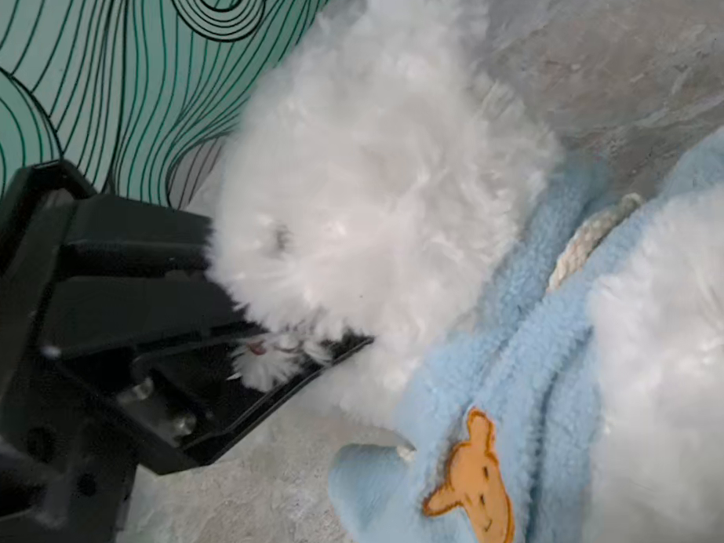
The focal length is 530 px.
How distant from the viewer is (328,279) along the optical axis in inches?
5.14

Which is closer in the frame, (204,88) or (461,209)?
(461,209)

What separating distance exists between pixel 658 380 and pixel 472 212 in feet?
0.171

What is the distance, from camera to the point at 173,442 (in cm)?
16.9

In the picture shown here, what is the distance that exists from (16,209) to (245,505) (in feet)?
0.938

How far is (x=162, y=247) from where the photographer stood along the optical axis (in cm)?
15.9

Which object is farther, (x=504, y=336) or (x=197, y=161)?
(x=197, y=161)

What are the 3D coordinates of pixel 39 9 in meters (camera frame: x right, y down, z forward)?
(-0.283, -0.224, 0.608)

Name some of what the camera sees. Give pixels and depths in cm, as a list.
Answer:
- fluffy light blue shirt (500, 377): 11.6 cm

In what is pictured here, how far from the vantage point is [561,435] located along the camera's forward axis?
0.351ft

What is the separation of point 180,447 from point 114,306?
0.048m

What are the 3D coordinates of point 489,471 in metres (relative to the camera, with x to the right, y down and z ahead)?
(0.031, 0.045, 0.121)

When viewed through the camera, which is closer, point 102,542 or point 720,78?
point 102,542

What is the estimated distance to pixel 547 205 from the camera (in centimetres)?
11.6

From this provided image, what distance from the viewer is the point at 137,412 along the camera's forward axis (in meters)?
0.157

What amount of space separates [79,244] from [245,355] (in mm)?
47

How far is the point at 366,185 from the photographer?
0.406 feet

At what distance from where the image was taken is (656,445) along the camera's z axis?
0.092m
